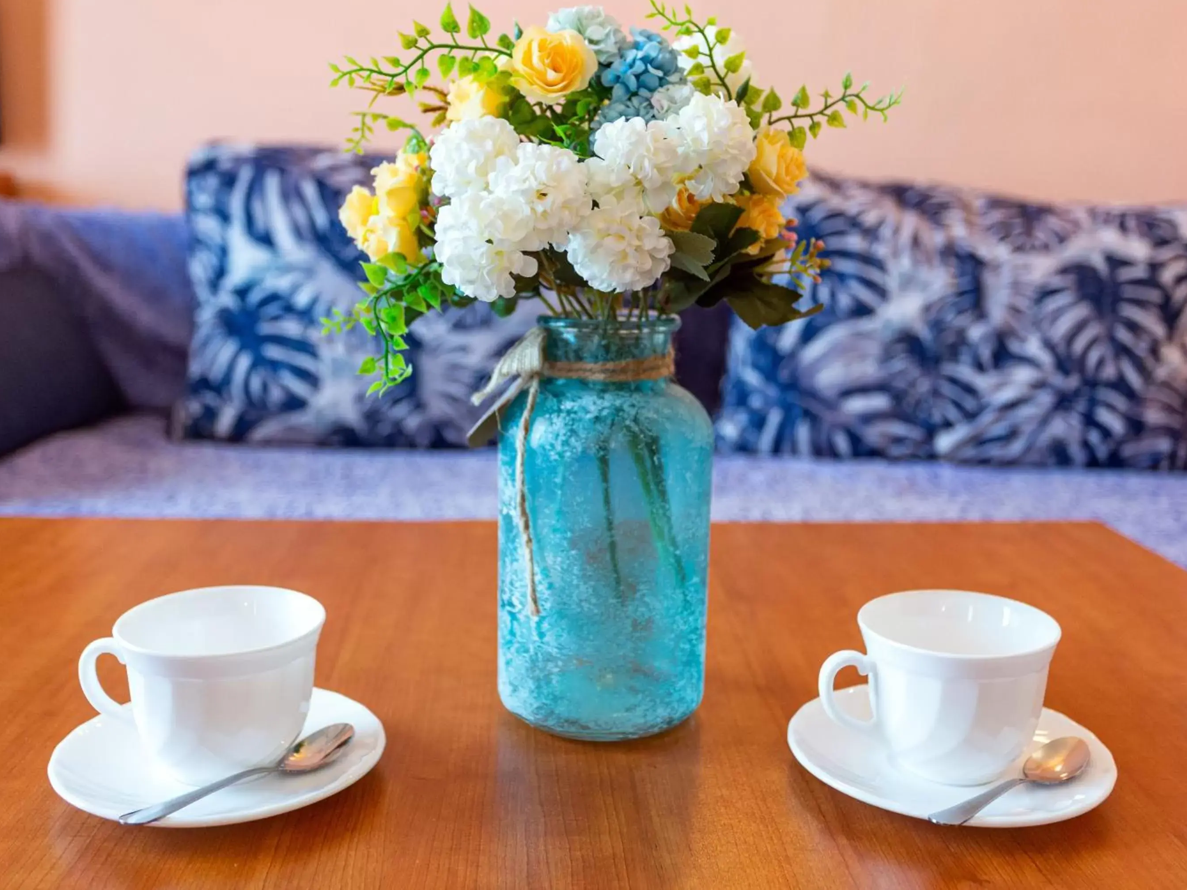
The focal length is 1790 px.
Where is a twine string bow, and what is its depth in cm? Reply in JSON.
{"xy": [527, 380], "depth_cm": 84.7}
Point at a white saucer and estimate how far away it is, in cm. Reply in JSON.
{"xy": [133, 784], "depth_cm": 78.1}
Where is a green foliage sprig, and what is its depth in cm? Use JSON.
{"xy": [758, 95], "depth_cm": 84.6}
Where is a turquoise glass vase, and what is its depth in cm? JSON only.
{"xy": [605, 537], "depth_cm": 83.6}
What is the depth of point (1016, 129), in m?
2.187
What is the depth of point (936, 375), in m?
1.804
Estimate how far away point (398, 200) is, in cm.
82.2
